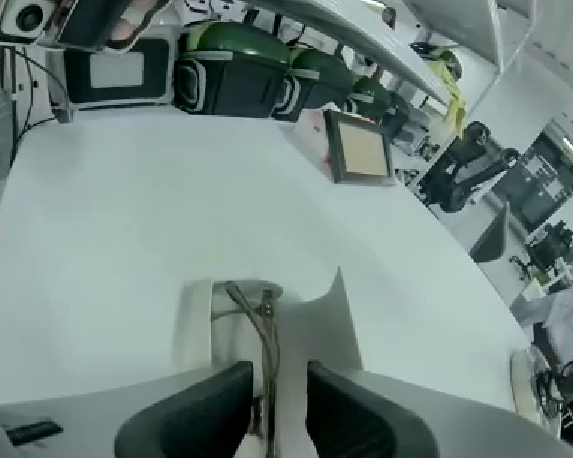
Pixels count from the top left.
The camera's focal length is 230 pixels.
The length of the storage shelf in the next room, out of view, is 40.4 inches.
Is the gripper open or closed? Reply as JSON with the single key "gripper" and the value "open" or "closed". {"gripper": "open"}
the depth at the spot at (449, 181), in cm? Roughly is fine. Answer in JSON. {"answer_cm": 183}
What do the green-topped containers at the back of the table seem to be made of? Hard plastic
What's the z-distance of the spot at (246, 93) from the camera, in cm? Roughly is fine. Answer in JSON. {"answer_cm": 56}
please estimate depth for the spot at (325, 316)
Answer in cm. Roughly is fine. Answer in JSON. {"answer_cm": 13}
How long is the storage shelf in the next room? 40.4 inches
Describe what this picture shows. A wrist or gripper camera looks over a white tabletop where two dark gripper fingers reach toward a curved white piece with cables by it, with green and black containers and a small framed item at the back of the table and a workspace with chairs beyond.
